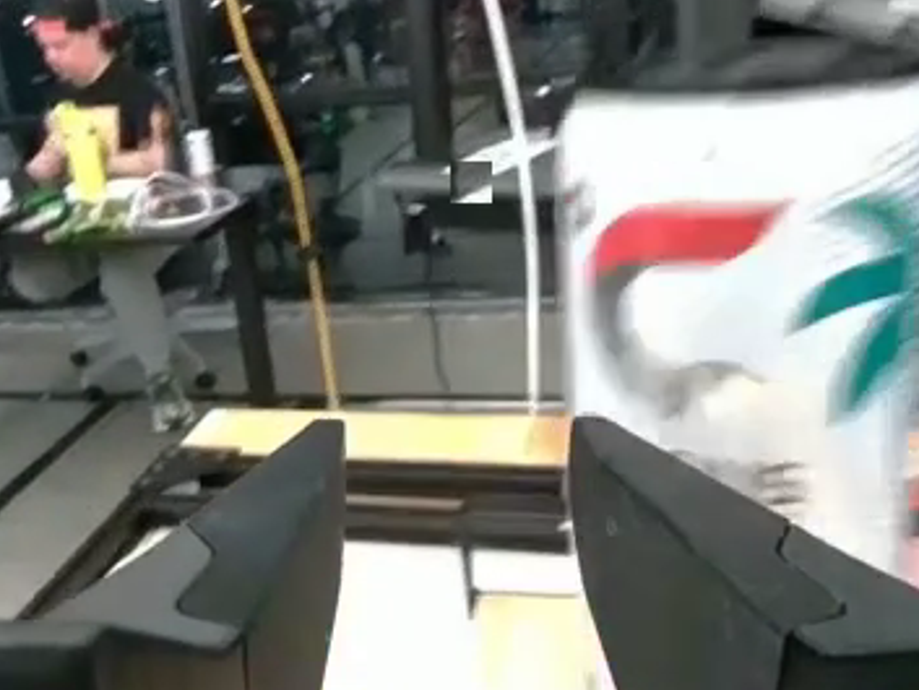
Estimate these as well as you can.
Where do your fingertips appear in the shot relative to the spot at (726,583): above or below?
above

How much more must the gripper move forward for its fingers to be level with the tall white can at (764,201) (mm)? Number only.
17

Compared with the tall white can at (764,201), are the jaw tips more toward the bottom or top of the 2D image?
bottom

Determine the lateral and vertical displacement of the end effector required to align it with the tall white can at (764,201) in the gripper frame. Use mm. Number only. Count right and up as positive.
(44, 29)

